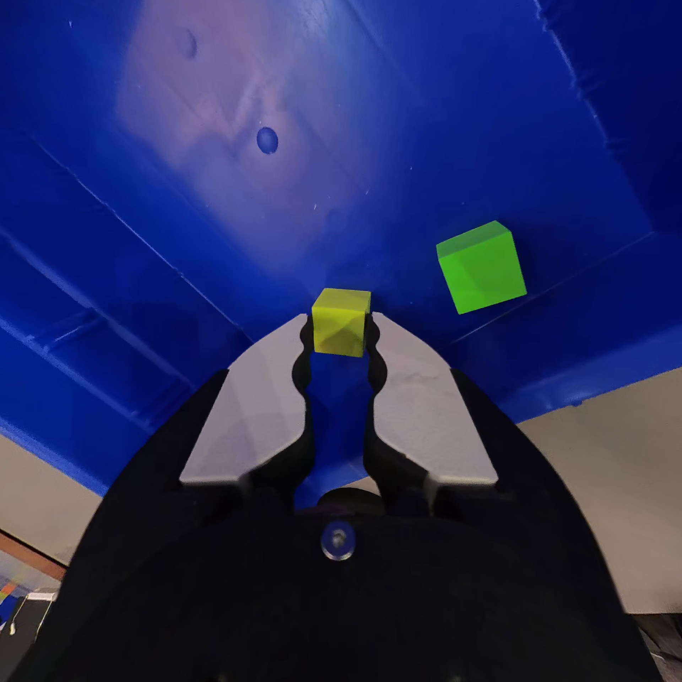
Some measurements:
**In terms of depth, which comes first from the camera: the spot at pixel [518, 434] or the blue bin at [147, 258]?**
Between the spot at pixel [518, 434] and the blue bin at [147, 258], the one more in the foreground is the spot at pixel [518, 434].

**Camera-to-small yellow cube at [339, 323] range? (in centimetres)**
Along the camera's viewing axis, the small yellow cube at [339, 323] is 13.5 cm out.

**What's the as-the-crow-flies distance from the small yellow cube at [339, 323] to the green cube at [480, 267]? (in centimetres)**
The 3D distance between the small yellow cube at [339, 323] and the green cube at [480, 267] comes to 6.3 cm.

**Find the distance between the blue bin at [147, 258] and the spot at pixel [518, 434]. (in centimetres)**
The blue bin at [147, 258] and the spot at pixel [518, 434] are 19.0 cm apart.

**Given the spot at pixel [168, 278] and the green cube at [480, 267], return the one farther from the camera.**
Seen from the camera, of the spot at pixel [168, 278] and the green cube at [480, 267] the further one is the spot at pixel [168, 278].

